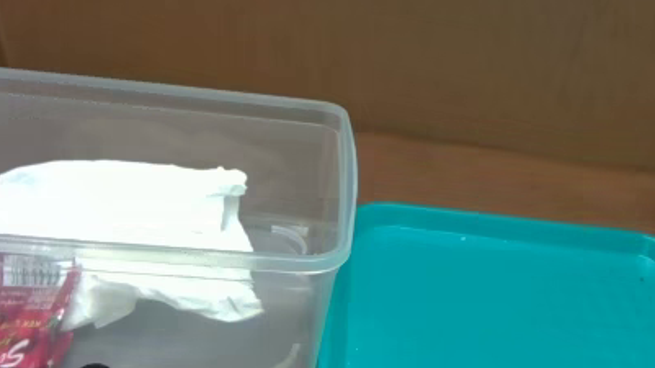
Relative to the camera, is pixel column 301, row 295 farther off than pixel column 5, row 87? (yes/no)
Answer: No.
Which sits in front relative to the camera, pixel column 579, row 105 or pixel column 80, row 115?
Answer: Pixel column 80, row 115.
Which is nearer in depth, pixel column 209, row 316 or pixel column 250, row 159?
Answer: Pixel column 209, row 316.
how far is it pixel column 301, row 295 to pixel column 80, row 115
(Unit: cm)
Answer: 23.5 centimeters.
Estimate the distance between the camera and pixel column 601, row 252. (Unit: cm)
Answer: 43.0 centimeters.
Roughly how far is pixel column 250, row 159 from pixel column 5, row 87 in the actual scene in cm?
Answer: 16.6 centimeters.
